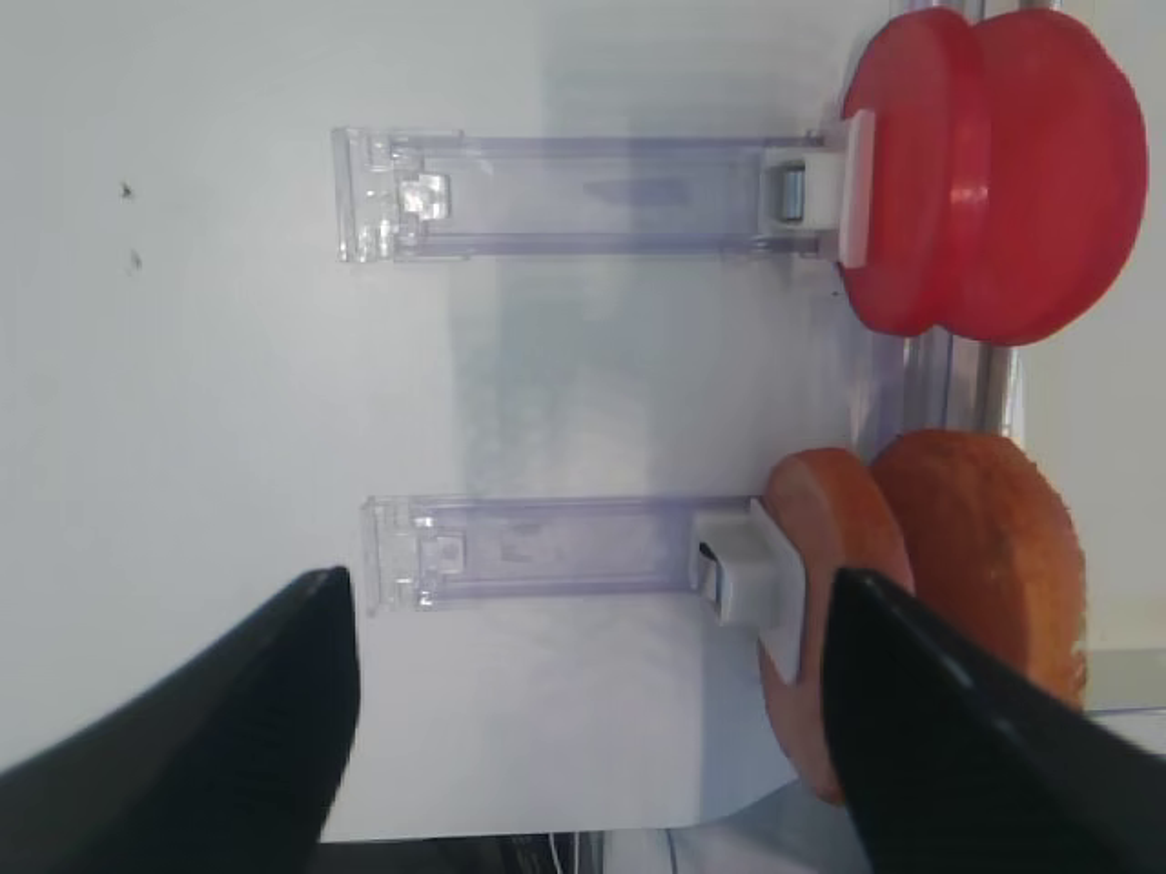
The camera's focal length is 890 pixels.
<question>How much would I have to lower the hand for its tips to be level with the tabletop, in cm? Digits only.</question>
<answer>16.7</answer>
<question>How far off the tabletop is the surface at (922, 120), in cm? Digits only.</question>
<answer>6.7</answer>
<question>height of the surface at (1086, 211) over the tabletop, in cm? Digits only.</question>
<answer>7.7</answer>
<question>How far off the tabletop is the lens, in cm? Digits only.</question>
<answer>27.8</answer>
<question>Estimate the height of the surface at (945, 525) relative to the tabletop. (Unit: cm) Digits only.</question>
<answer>6.4</answer>
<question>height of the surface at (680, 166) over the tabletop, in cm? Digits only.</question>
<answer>0.0</answer>
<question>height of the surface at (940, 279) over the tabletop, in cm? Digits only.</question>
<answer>7.7</answer>
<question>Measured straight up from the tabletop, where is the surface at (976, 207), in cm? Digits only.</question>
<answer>8.3</answer>
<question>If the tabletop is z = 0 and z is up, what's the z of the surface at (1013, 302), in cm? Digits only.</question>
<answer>6.3</answer>
